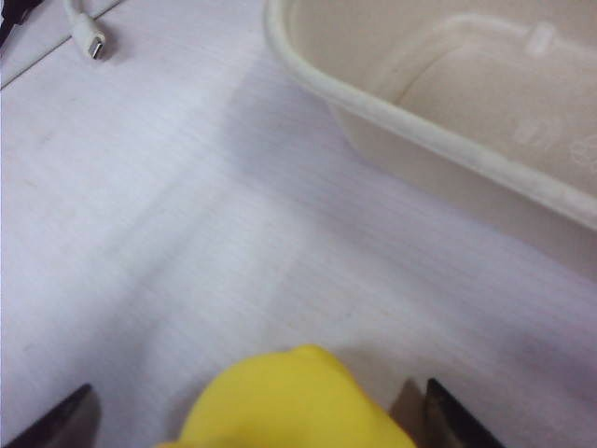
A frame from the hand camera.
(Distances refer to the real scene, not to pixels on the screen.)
- Distance from point x=107, y=157 to point x=493, y=91? Reply in plain English.
- About 0.141m apart.
- In the actual world, point x=70, y=74 is how far from point x=186, y=161? Reply in plain English.
- Straight line: 0.085m.
- Which has the larger depth value, point x=576, y=198 or point x=493, y=91? Reply in plain English.
- Point x=493, y=91 is further away.
- distance camera point x=75, y=435
Reply in plain English.
- About 0.080m from the camera.
